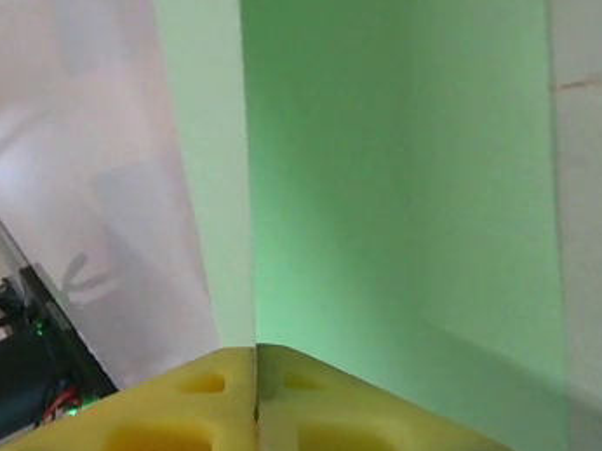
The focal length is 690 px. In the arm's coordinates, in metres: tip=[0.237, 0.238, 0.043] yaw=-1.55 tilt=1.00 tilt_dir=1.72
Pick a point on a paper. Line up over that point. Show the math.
Paper: at (390, 33)
Spot straight below the gripper: (428, 290)
Offset right in the image ≈ -0.013 m
Offset up in the image ≈ 0.039 m
Image right, in the arm's axes = (cos(yaw), sin(yaw)) = (cos(-1.55), sin(-1.55)) = (0.021, -1.000)
Image up, in the arm's axes = (-sin(yaw), cos(yaw)) = (1.000, 0.021)
Move = offset right · image right + offset up · image up = -0.013 · (0.021, -1.000) + 0.039 · (1.000, 0.021) = (0.039, 0.014) m
Target = tip + move = (0.237, 0.238) + (0.039, 0.014) = (0.276, 0.252) m
Distance to move = √(0.039² + 0.014²) = 0.041 m
Lined up to begin with (within 0.02 m)? 0.041 ≥ 0.02, so no
